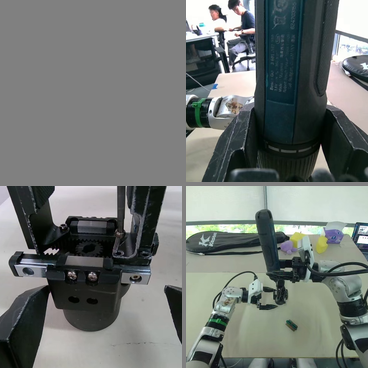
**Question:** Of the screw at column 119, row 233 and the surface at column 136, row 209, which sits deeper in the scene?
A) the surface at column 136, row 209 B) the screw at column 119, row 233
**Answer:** B)

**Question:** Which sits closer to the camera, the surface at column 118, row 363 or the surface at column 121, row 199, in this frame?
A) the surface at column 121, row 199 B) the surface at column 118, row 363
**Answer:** A)

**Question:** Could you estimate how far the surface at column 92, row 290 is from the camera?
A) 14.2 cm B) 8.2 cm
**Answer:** B)

